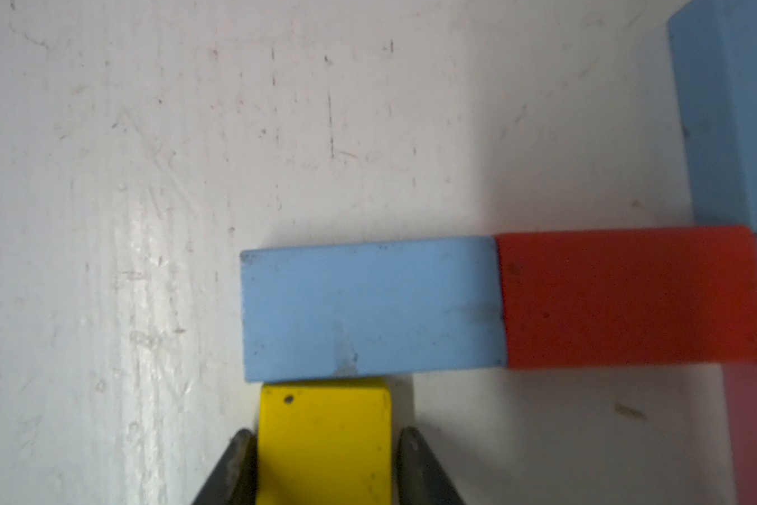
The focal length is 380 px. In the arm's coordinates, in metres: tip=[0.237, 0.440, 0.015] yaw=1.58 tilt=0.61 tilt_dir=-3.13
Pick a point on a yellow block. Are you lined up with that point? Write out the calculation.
Yellow block: pixel (325, 473)
Spot straight below the gripper: (330, 449)
Error right in the image ~ -0.001 m
Error up in the image ~ -0.001 m
Image right, in the arm's axes = (cos(yaw), sin(yaw)) = (cos(1.58), sin(1.58)) = (-0.009, 1.000)
Image up, in the arm's axes = (-sin(yaw), cos(yaw)) = (-1.000, -0.009)
Move = error right * image right + error up * image up = -0.001 * (-0.009, 1.000) + (-0.001) * (-1.000, -0.009) = (0.001, -0.001) m
Goal = tip + move = (0.237, 0.440) + (0.001, -0.001) = (0.238, 0.439) m
Distance to move = sqrt(0.001**2 + (-0.001)**2) = 0.001 m
Lined up (within 0.02 m)? 0.001 < 0.02, so yes
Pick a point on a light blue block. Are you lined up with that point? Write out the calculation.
Light blue block: pixel (370, 309)
Spot straight below the gripper: (330, 449)
Error right in the image ~ 0.009 m
Error up in the image ~ 0.033 m
Image right, in the arm's axes = (cos(yaw), sin(yaw)) = (cos(1.58), sin(1.58)) = (-0.009, 1.000)
Image up, in the arm's axes = (-sin(yaw), cos(yaw)) = (-1.000, -0.009)
Move = error right * image right + error up * image up = 0.009 * (-0.009, 1.000) + 0.033 * (-1.000, -0.009) = (-0.033, 0.009) m
Goal = tip + move = (0.237, 0.440) + (-0.033, 0.009) = (0.204, 0.449) m
Distance to move = sqrt((-0.033)**2 + 0.009**2) = 0.034 m
Lined up (within 0.02 m)? 0.034 >= 0.02, so no
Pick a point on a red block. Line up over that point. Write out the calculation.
Red block: pixel (631, 297)
Spot straight below the gripper: (330, 449)
Error right in the image ~ 0.071 m
Error up in the image ~ 0.036 m
Image right, in the arm's axes = (cos(yaw), sin(yaw)) = (cos(1.58), sin(1.58)) = (-0.009, 1.000)
Image up, in the arm's axes = (-sin(yaw), cos(yaw)) = (-1.000, -0.009)
Move = error right * image right + error up * image up = 0.071 * (-0.009, 1.000) + 0.036 * (-1.000, -0.009) = (-0.037, 0.071) m
Goal = tip + move = (0.237, 0.440) + (-0.037, 0.071) = (0.200, 0.511) m
Distance to move = sqrt((-0.037)**2 + 0.071**2) = 0.080 m
Lined up before moving (within 0.02 m)? 0.080 >= 0.02, so no
